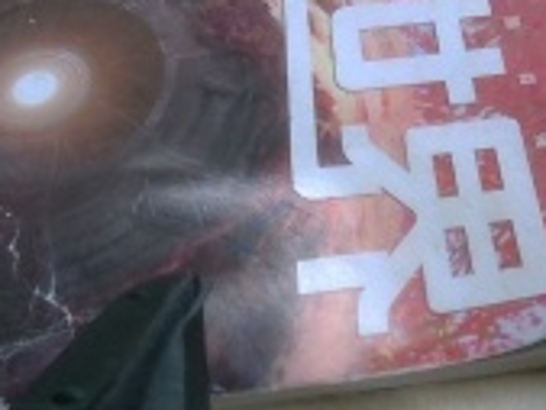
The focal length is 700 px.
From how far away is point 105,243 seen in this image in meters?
0.120

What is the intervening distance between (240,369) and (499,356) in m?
0.040

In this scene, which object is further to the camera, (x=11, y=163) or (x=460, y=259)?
(x=11, y=163)

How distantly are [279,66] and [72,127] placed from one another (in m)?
0.040

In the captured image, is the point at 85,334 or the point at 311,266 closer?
the point at 85,334

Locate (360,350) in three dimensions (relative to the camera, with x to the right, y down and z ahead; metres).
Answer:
(0.014, 0.023, 0.107)

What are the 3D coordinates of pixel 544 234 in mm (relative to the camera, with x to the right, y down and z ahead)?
(45, 5, 112)

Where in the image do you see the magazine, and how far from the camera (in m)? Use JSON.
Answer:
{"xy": [85, 124], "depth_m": 0.136}

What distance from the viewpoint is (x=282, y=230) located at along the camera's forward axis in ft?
0.394

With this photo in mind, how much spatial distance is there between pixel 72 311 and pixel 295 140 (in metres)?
0.050

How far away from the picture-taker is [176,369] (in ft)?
0.261

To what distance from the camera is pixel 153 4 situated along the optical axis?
15.0cm

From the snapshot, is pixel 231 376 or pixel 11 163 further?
pixel 11 163

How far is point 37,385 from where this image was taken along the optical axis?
0.221 feet

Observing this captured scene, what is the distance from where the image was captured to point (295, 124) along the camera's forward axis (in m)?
0.131

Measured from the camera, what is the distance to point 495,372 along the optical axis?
10.5 cm

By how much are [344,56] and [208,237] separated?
0.045m

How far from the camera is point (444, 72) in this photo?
0.434 feet
